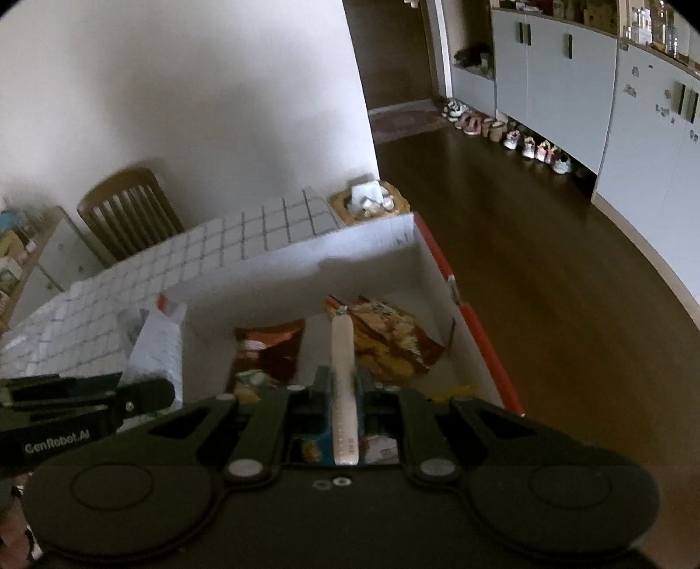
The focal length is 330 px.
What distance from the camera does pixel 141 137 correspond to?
884 mm

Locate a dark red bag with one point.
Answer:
(269, 345)

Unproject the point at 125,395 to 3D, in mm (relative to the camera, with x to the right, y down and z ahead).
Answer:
(-113, 51, 137)

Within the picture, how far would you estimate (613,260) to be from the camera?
45.86 inches

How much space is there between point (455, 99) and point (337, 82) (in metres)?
1.94

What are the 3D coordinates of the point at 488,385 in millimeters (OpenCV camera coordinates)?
(98, 59, 198)

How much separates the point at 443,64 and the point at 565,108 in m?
1.32

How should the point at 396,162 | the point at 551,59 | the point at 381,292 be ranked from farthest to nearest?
1. the point at 396,162
2. the point at 551,59
3. the point at 381,292

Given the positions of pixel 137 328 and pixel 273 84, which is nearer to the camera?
pixel 137 328

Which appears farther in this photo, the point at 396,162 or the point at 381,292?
the point at 396,162

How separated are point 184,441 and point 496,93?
252.7cm

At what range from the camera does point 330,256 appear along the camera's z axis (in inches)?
12.42

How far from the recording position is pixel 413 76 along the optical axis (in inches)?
91.36

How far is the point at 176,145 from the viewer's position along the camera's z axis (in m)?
0.96

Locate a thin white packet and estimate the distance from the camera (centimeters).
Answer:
(342,385), 12.7 centimeters

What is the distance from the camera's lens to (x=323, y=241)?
302 mm

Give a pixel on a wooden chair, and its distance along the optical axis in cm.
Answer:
(126, 205), 102.4 cm

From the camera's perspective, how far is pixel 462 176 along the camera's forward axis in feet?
5.74

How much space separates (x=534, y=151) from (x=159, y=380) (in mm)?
2249

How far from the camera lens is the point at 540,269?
124.6 cm
